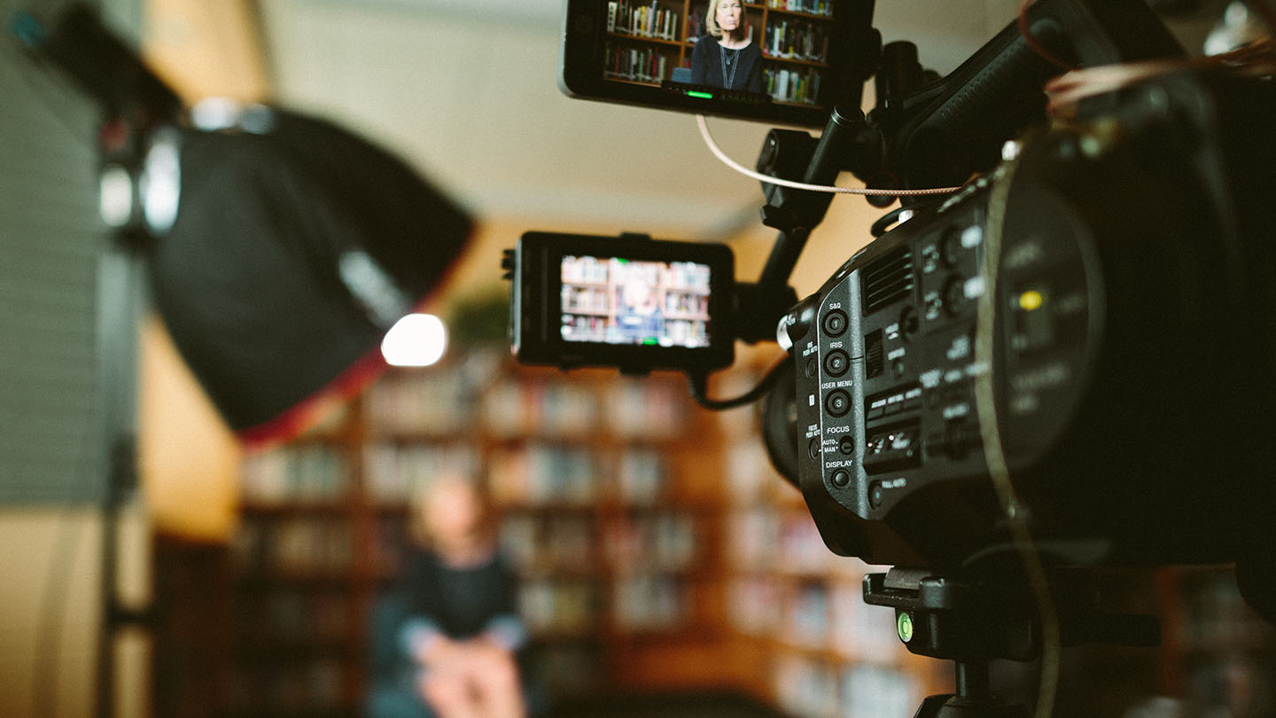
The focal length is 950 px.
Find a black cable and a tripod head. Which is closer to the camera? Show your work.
Black cable: pixel (742, 399), depth ≈ 53.6 cm
Tripod head: pixel (992, 628), depth ≈ 43.2 cm
Depths: 43.2 < 53.6
Closer to the camera: tripod head
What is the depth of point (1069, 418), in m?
0.332
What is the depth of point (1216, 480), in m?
0.362
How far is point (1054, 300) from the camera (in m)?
0.338
